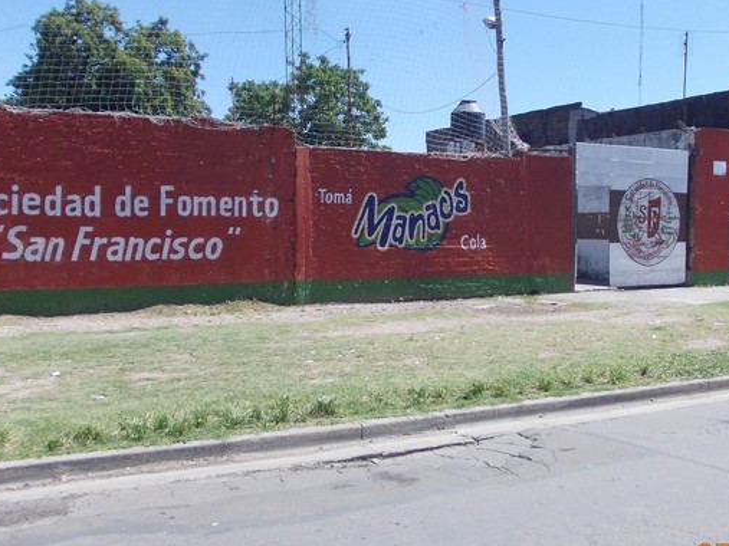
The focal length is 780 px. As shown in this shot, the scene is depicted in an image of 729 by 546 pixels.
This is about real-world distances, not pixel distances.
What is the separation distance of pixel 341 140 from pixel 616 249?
26.6 ft

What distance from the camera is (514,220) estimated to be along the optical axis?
60.6 ft

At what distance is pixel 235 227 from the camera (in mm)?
15560

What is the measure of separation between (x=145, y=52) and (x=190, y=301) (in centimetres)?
1556

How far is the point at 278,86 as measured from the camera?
1486 inches

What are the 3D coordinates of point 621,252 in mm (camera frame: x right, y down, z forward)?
(6993, -566, 20838)

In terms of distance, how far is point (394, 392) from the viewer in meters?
7.99

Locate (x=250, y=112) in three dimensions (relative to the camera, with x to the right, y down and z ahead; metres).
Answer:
(-5.00, -7.11, 35.07)

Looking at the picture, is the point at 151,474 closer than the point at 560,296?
Yes

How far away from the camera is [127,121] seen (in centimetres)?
1468

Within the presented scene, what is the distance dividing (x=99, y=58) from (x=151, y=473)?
67.0 feet

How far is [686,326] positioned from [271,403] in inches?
342

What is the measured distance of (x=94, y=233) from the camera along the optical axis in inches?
572

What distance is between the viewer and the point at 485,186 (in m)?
18.1

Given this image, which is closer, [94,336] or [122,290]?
[94,336]

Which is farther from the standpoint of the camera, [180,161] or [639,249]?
[639,249]

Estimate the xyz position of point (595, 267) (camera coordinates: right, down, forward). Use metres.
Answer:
(6.34, -0.14, 21.05)

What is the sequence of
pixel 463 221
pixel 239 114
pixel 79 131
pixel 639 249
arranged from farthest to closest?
pixel 239 114
pixel 639 249
pixel 463 221
pixel 79 131

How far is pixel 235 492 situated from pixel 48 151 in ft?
33.9

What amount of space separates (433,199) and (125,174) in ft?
21.5

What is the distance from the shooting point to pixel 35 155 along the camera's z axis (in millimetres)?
14032

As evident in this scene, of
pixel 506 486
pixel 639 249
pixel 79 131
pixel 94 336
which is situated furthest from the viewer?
pixel 639 249

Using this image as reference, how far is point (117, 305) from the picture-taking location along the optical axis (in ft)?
48.5
